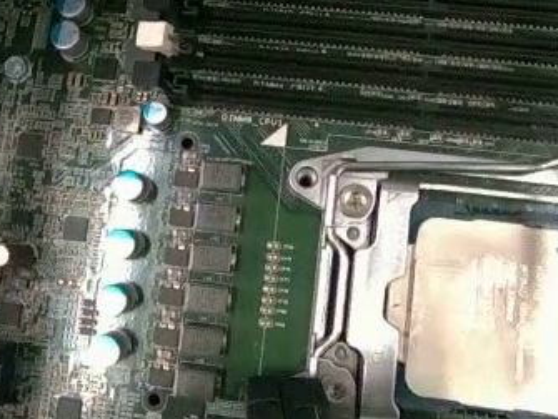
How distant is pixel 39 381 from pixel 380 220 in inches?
3.83

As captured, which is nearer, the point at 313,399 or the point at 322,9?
the point at 313,399

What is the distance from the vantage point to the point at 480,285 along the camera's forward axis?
16.4cm

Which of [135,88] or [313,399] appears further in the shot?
[135,88]

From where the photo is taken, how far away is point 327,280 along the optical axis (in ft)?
0.551

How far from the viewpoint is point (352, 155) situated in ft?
0.567

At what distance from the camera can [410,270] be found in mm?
167

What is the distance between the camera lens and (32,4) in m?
0.178

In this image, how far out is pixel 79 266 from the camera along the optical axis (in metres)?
0.173

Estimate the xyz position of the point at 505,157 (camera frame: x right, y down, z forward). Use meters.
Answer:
(0.058, -0.014, 0.171)

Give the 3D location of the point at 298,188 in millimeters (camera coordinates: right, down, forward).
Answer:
(5, -6, 172)

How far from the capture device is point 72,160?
175 mm

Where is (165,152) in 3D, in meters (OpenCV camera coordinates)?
(-0.030, -0.015, 0.175)

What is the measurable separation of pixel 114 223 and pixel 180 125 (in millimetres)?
32

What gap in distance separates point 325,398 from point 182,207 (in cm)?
5.9

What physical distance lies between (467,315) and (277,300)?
0.152ft

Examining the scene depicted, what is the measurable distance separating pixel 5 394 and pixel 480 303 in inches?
4.75

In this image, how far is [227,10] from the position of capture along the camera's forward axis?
0.174m

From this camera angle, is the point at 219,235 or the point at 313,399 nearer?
the point at 313,399

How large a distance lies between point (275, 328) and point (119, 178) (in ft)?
0.181

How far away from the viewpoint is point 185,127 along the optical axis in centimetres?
17.5
